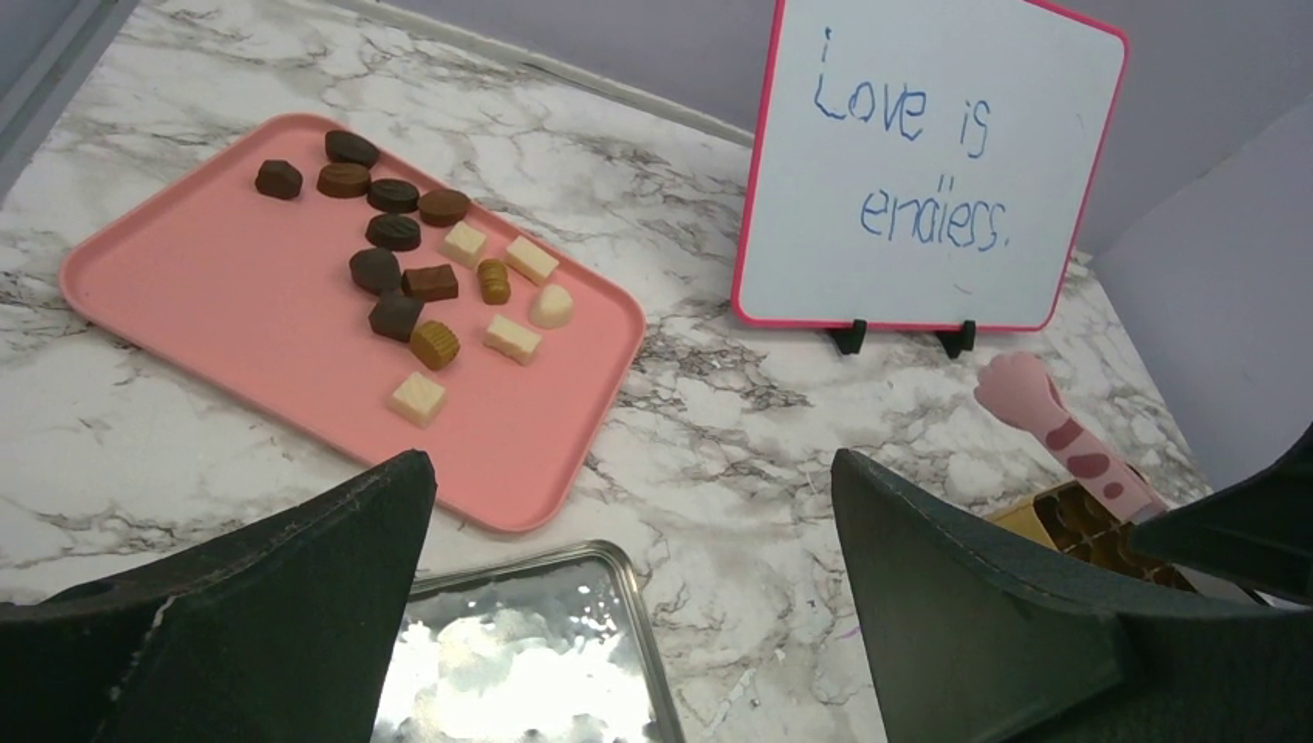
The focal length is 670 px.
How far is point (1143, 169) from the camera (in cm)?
85.0
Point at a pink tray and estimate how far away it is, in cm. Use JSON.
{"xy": [211, 277], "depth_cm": 40.1}
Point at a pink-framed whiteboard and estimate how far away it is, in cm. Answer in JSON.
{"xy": [942, 99], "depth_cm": 56.8}
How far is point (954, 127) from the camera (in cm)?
58.4
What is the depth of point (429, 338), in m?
0.413
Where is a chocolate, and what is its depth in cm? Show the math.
Location: (394, 231)
Opposite edges: (367, 225), (418, 238)
Apparent span = sqrt((418 - 367)^2 + (238 - 225)^2) = 53 px
True span: about 3.4 cm
Distance from the camera = focal length * true span / apparent span = 670 * 3.4 / 53 = 43.0 cm
